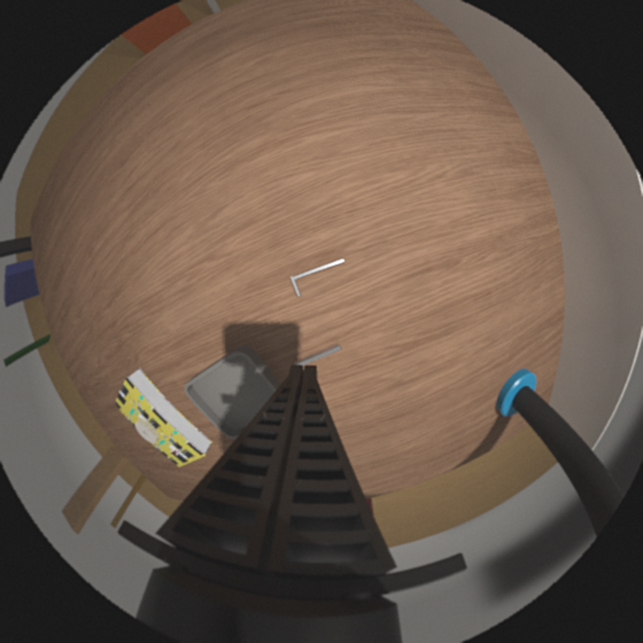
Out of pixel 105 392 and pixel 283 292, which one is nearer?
pixel 283 292

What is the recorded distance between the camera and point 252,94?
15.0 centimetres

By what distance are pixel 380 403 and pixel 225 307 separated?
229 millimetres

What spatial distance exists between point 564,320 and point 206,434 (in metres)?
0.682

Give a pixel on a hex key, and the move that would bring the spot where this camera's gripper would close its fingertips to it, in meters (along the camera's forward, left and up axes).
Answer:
(312, 271), offset (0.090, -0.001, 0.081)

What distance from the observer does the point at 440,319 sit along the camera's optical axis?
0.230 metres

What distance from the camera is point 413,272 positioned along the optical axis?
215 mm

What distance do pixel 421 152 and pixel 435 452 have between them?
45.5 centimetres

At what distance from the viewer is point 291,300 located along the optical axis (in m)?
0.229

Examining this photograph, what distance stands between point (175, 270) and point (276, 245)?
134mm

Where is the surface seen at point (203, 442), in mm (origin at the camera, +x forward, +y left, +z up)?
(295, 202, -208)

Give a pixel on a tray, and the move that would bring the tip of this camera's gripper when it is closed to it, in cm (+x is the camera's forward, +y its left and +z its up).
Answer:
(232, 389), offset (14.0, 10.9, -6.1)

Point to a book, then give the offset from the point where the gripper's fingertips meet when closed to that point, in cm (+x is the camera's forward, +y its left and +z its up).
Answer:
(162,418), offset (13.3, 24.4, -12.4)

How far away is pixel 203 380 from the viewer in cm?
26.4

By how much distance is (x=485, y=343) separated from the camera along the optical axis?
238 mm

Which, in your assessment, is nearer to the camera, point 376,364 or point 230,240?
point 230,240

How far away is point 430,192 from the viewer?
187 mm

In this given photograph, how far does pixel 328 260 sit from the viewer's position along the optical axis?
0.705ft

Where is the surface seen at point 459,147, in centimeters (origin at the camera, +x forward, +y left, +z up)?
(16.3, -16.5, 20.8)
